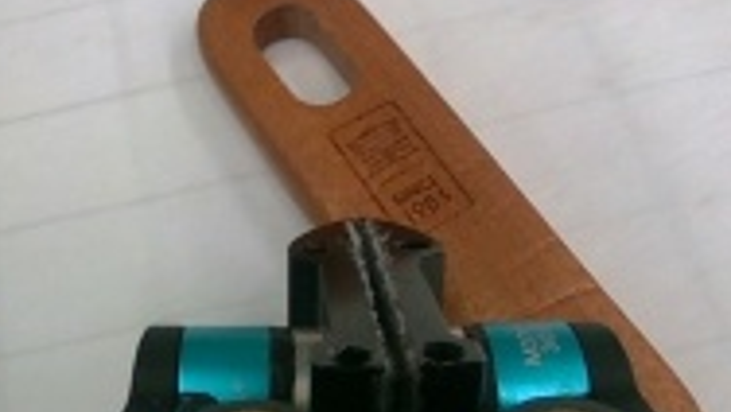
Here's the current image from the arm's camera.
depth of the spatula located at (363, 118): 12.3 centimetres
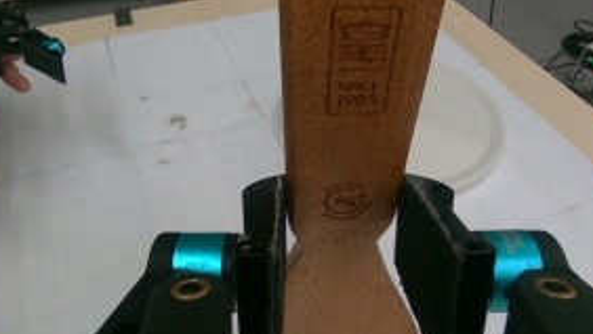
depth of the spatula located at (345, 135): 9.2 centimetres
